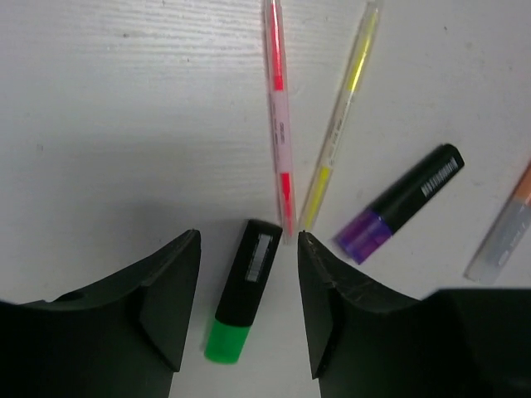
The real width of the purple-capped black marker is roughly 0.9 inches.
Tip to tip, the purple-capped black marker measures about 4.1 inches.
